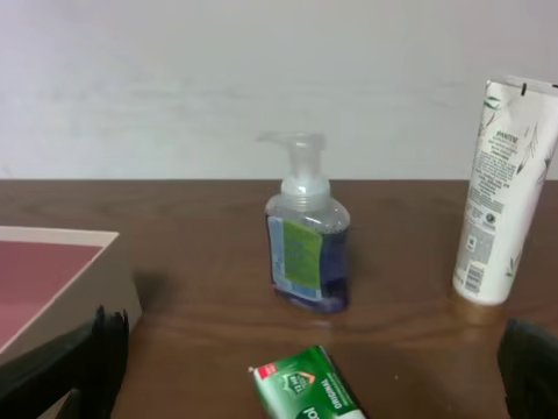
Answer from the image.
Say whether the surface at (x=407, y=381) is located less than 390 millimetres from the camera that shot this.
yes
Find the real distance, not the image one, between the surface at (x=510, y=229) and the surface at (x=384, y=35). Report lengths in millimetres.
Roughly 347 millimetres.
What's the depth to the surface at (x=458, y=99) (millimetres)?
533 millimetres, roughly.
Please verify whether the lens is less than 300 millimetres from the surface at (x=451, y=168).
no
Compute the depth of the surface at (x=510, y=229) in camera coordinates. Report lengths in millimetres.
The surface at (x=510, y=229) sits about 272 millimetres away.
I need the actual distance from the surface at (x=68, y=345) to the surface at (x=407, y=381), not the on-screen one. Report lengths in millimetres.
roughly 270 millimetres
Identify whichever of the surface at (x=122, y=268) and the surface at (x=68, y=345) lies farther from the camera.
The surface at (x=122, y=268), I'd say.
